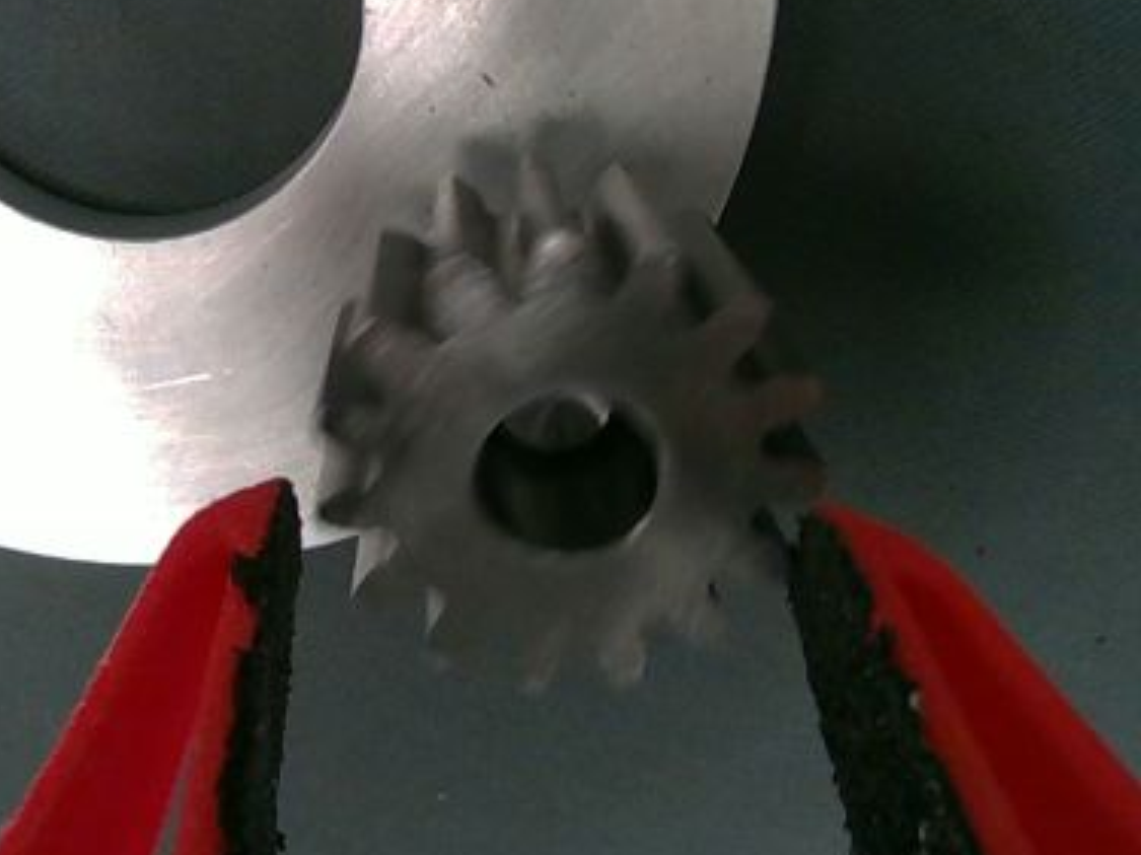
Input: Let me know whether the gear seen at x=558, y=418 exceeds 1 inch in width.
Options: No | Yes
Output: Yes
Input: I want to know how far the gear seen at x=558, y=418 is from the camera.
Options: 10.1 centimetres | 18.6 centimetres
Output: 10.1 centimetres
